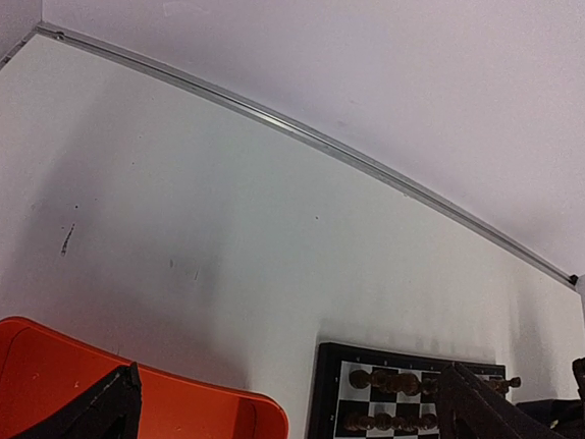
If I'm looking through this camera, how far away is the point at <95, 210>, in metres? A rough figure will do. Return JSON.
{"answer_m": 0.24}

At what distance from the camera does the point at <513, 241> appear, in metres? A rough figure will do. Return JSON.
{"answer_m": 0.55}

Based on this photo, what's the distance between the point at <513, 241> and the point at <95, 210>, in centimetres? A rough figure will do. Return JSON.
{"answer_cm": 65}

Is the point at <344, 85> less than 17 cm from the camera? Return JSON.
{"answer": false}

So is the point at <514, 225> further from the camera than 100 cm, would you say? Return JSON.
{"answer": false}

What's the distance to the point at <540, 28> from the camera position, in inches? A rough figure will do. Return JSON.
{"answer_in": 9}

